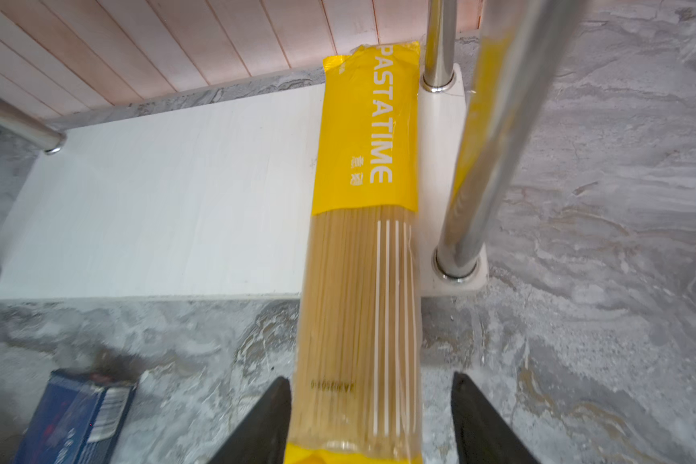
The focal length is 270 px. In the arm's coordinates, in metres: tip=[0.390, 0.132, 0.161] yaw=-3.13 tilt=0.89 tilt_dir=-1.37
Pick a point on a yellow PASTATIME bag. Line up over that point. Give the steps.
Yellow PASTATIME bag: pixel (355, 424)
Going straight down, the gripper lands at: (387, 379)
Offset right in the picture ≈ -0.017 m
Offset up in the picture ≈ -0.020 m
Picture right, in the arm's axes = (cos(yaw), sin(yaw)) = (cos(-3.13), sin(-3.13)) = (-1.000, -0.012)
Picture up, in the arm's axes = (-sin(yaw), cos(yaw)) = (0.012, -1.000)
Move = offset right × picture right + offset up × picture up = -0.017 × (-1.000, -0.012) + (-0.020) × (0.012, -1.000) = (0.017, 0.020) m
Goal = tip + move = (0.390, 0.132) + (0.017, 0.020) = (0.407, 0.152) m
Length of the move = √(0.017² + 0.020²) = 0.026 m
Lined up before the move (within 0.02 m)? 0.026 ≥ 0.02, so no
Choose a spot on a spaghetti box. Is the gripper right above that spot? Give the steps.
Spaghetti box: pixel (70, 438)
Going straight down, the gripper lands at: (387, 379)
Offset right in the picture ≈ -0.279 m
Offset up in the picture ≈ -0.047 m
Picture right, in the arm's axes = (cos(yaw), sin(yaw)) = (cos(-3.13), sin(-3.13)) = (-1.000, -0.012)
Picture up, in the arm's axes = (-sin(yaw), cos(yaw)) = (0.012, -1.000)
Move = offset right × picture right + offset up × picture up = -0.279 × (-1.000, -0.012) + (-0.047) × (0.012, -1.000) = (0.278, 0.050) m
Goal = tip + move = (0.390, 0.132) + (0.278, 0.050) = (0.668, 0.182) m
Length of the move = √(0.278² + 0.050²) = 0.282 m
Lined up (within 0.02 m)? 0.282 ≥ 0.02, so no
